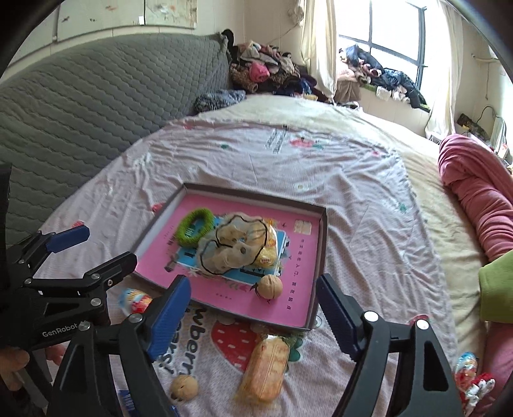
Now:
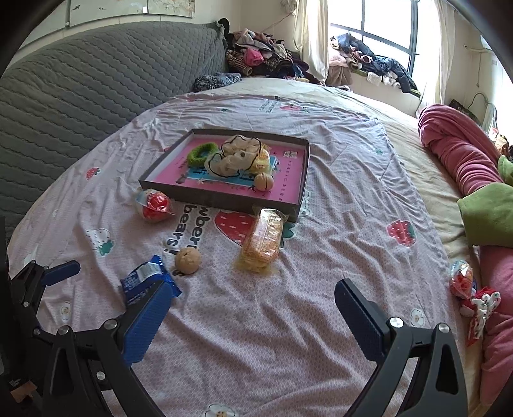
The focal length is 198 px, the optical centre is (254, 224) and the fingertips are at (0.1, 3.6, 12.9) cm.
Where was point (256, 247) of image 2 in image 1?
[257, 389]
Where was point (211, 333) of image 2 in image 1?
out of view
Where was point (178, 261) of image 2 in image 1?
[175, 390]
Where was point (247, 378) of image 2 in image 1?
out of view
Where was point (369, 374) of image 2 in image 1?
out of view
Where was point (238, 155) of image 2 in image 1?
[238, 251]
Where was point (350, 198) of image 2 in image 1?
[370, 297]
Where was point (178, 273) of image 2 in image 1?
[176, 397]
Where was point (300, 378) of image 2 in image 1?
out of view
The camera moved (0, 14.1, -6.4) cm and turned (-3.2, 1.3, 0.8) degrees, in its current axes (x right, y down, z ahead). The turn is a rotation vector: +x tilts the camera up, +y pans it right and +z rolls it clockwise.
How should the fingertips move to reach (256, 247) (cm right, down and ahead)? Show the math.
Same point in image 1: (257, 389)
Lens distortion: too large to triangulate
Estimated depth ≈ 22.9 cm
Right of the camera = (x − centre x) × depth / focal length = (256 − 254) × 22.9 / 198 = 0.2 cm
Down from the camera = (y − centre y) × depth / focal length = (247 − 224) × 22.9 / 198 = 2.7 cm
Offset = (right, down, depth) − fingertips = (0.2, 2.7, 22.9) − (0.1, 3.6, 12.9) = (0.1, -0.9, 10.0) cm
Between the fingers? no
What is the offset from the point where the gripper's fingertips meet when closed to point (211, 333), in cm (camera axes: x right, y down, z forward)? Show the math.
Same point in image 1: out of view, so can't triangulate
Estimated depth ≈ 18.0 cm
Right of the camera ≈ -4.5 cm
Down from the camera ≈ 11.4 cm
Offset = (right, down, depth) − fingertips = (-4.5, 11.4, 18.0) − (0.1, 3.6, 12.9) = (-4.6, 7.8, 5.1) cm
Between the fingers? no
